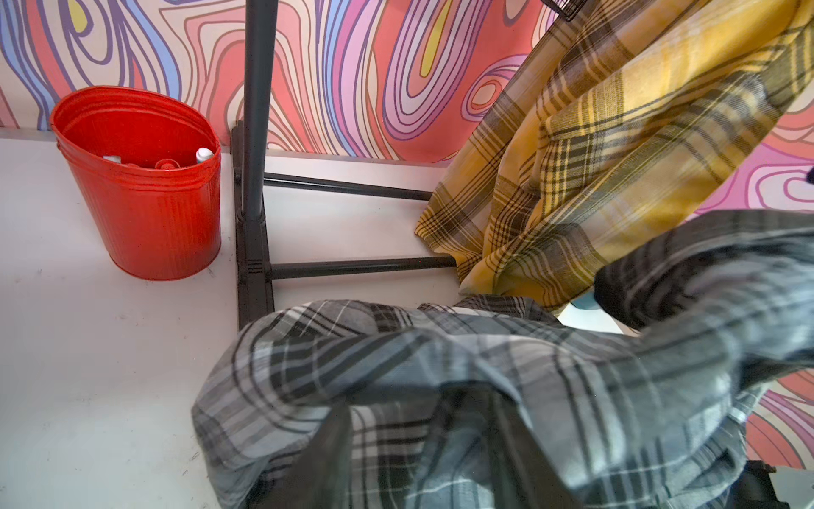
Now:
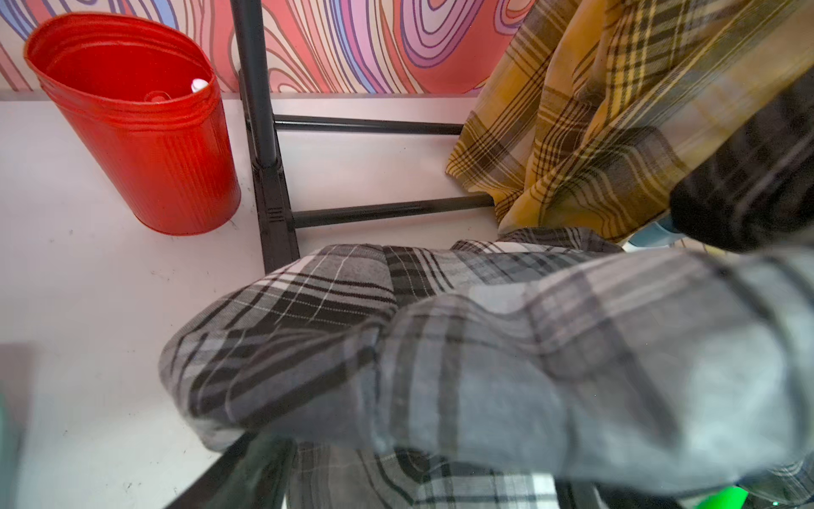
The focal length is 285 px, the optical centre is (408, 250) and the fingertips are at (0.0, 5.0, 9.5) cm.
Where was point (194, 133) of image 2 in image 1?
[193, 194]
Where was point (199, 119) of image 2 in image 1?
[199, 183]
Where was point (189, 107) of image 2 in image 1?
[194, 174]
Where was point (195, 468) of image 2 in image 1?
out of view
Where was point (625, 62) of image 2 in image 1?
[553, 178]
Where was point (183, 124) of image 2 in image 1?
[185, 187]
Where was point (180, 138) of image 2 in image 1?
[180, 199]
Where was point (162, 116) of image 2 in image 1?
[168, 180]
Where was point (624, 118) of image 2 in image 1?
[554, 216]
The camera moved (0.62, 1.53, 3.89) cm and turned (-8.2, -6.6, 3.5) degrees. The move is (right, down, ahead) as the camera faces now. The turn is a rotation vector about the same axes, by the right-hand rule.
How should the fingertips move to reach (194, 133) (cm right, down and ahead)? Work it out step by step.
Same point in image 1: (193, 194)
Lens distortion: small
Corrected for the turn = (193, 194) rotated by (8.2, 6.6, -3.5) degrees = (230, 168)
Parallax in x = 230 - 194 = 36 px
Pixels from centre = 230 - 408 = -178 px
Depth = (focal length × move right - pixels from centre × move ahead) / parallax = (285 × 0.62 - (-178) × 3.89) / 36 = (176.7 - (-692.42)) / 36 = 869.12 / 36 = 24.1 cm
Right of the camera ≈ -18.2 cm
Down from the camera ≈ -9.3 cm
Offset = (right, down, depth) - fingertips = (-18.2, -9.3, 24.1) - (0.0, 5.0, 9.5) = (-18.2, -14.3, 14.6) cm
Would closing now pinch that exact spot? no
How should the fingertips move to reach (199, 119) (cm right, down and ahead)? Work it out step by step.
Same point in image 1: (199, 183)
Lens distortion: small, but non-square pixels can throw off triangulation
Estimated depth ≈ 23.1 cm
Right of the camera ≈ -17.0 cm
Down from the camera ≈ -10.0 cm
Offset = (right, down, depth) - fingertips = (-17.0, -10.0, 23.1) - (0.0, 5.0, 9.5) = (-17.0, -15.0, 13.6) cm
Would closing now pinch that exact spot? no
